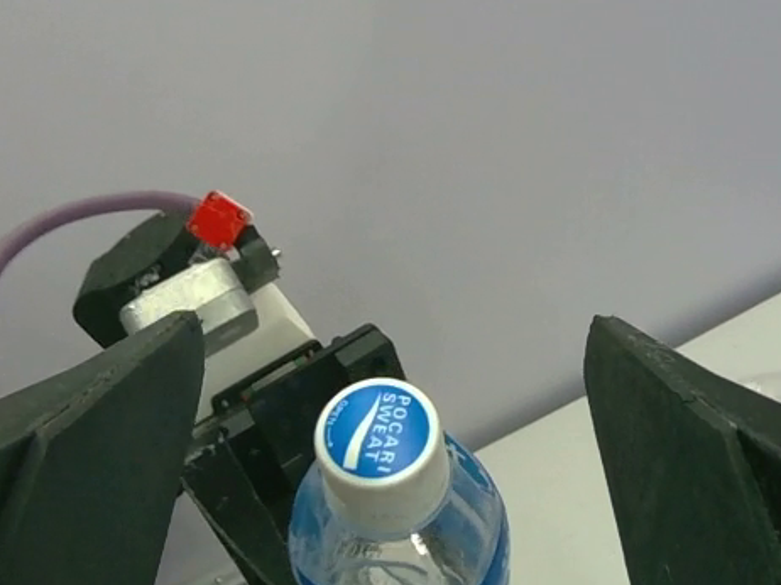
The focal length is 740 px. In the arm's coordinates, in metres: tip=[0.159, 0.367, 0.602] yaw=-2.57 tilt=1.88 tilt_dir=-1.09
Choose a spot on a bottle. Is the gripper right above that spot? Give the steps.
Bottle: pixel (399, 546)
Spot straight below the gripper: (477, 531)
Error right in the picture ≈ -0.018 m
Error up in the picture ≈ -0.005 m
Picture right, in the arm's axes = (cos(yaw), sin(yaw)) = (cos(-2.57), sin(-2.57)) = (-0.841, -0.541)
Picture up, in the arm's axes = (-sin(yaw), cos(yaw)) = (0.541, -0.841)
Move = error right × picture right + error up × picture up = -0.018 × (-0.841, -0.541) + (-0.005) × (0.541, -0.841) = (0.012, 0.014) m
Target = tip + move = (0.159, 0.367) + (0.012, 0.014) = (0.171, 0.381) m
Length of the move = √(0.012² + 0.014²) = 0.018 m
Lined up (within 0.02 m)? 0.018 < 0.02, so yes
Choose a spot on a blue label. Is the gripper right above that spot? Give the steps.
Blue label: pixel (374, 431)
Spot straight below the gripper: (477, 531)
Error right in the picture ≈ -0.014 m
Error up in the picture ≈ 0.003 m
Picture right, in the arm's axes = (cos(yaw), sin(yaw)) = (cos(-2.57), sin(-2.57)) = (-0.841, -0.541)
Picture up, in the arm's axes = (-sin(yaw), cos(yaw)) = (0.541, -0.841)
Move = error right × picture right + error up × picture up = -0.014 × (-0.841, -0.541) + 0.003 × (0.541, -0.841) = (0.013, 0.005) m
Target = tip + move = (0.159, 0.367) + (0.013, 0.005) = (0.172, 0.372) m
Length of the move = √(0.013² + 0.005²) = 0.014 m
Lined up (within 0.02 m)? 0.014 < 0.02, so yes
